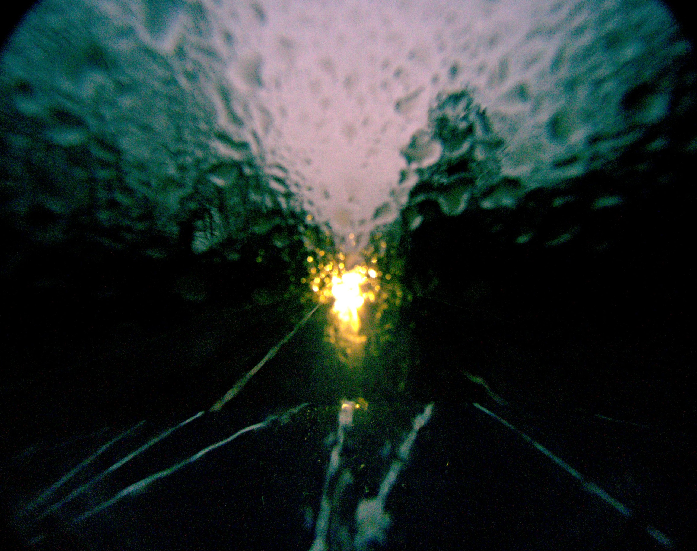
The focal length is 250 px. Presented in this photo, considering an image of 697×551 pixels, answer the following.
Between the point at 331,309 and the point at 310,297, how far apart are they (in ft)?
23.5

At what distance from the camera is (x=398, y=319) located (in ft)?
29.3

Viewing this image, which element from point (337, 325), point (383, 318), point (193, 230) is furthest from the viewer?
point (193, 230)

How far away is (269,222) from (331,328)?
26018mm

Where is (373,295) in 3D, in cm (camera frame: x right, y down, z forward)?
(182, 143, 1808)

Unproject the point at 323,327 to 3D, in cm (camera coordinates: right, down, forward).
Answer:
(-81, 167, 790)

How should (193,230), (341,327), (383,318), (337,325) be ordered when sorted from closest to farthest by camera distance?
(341,327) < (337,325) < (383,318) < (193,230)

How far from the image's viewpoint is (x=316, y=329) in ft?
25.0

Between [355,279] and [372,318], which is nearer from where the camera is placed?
[372,318]

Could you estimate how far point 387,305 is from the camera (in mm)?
12356

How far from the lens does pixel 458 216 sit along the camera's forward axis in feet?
112

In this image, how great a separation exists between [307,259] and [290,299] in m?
33.8

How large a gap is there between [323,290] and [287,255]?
1406cm

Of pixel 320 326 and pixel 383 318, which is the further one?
pixel 383 318

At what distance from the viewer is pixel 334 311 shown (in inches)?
444

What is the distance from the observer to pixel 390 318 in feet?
29.1

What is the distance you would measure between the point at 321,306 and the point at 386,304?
3.47 m

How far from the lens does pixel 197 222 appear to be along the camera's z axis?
47.3 ft

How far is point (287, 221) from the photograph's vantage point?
3539cm

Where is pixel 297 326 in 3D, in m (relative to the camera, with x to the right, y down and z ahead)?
(-1.72, 1.69, 8.26)

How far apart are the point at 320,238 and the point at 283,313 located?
221 ft

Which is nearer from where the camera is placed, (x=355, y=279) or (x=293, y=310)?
(x=293, y=310)

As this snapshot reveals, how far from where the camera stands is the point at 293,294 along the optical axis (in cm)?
2183
